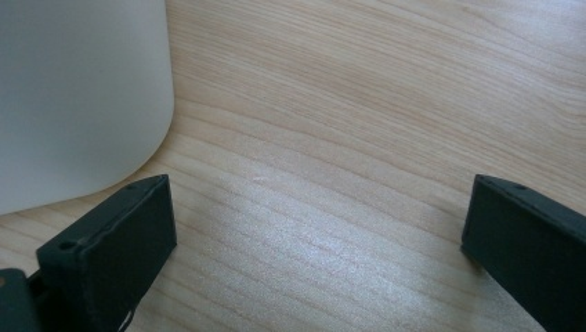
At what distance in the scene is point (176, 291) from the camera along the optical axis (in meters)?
0.090

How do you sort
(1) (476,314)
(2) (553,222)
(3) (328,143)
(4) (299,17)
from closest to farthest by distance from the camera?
1. (2) (553,222)
2. (1) (476,314)
3. (3) (328,143)
4. (4) (299,17)

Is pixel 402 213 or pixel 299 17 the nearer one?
pixel 402 213

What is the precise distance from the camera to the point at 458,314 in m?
0.088

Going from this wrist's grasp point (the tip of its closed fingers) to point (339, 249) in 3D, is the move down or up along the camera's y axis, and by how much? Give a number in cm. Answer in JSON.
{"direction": "down", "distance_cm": 2.0}

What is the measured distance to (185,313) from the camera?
88mm

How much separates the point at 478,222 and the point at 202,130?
9.7 cm

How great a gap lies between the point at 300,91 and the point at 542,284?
0.097 m

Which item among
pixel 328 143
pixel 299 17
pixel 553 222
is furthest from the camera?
pixel 299 17

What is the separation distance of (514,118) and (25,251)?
184 millimetres

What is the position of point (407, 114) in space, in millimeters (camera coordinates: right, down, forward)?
(46, -21, 120)

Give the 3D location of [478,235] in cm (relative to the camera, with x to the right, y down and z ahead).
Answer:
(5.0, 1.9, 8.0)

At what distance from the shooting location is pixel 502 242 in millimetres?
73

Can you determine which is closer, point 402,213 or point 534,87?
point 402,213

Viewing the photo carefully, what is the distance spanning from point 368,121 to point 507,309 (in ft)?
0.240

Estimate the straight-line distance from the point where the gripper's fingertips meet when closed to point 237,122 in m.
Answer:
0.039

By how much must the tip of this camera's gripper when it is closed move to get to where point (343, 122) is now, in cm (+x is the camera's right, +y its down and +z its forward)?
(1.1, -2.4, 0.6)

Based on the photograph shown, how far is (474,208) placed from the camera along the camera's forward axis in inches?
3.20

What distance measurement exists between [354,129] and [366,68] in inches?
1.29

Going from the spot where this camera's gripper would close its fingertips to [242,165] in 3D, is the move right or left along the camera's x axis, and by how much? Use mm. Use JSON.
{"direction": "left", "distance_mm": 27}

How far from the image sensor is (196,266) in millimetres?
94

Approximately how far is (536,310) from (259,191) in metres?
0.080

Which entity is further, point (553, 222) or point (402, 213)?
point (402, 213)

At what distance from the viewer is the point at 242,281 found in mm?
92

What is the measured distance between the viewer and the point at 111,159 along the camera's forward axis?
0.341 feet

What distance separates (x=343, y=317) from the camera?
87 mm

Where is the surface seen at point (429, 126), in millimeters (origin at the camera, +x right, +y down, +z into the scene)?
(54, -15, 117)
